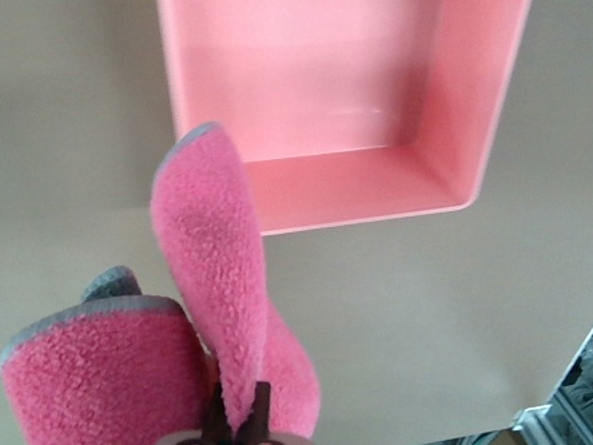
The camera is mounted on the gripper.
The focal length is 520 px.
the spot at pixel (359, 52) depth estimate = 18 inches
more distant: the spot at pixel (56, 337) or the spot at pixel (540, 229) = The spot at pixel (540, 229)
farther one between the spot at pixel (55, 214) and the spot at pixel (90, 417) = The spot at pixel (55, 214)
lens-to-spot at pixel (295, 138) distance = 19 inches
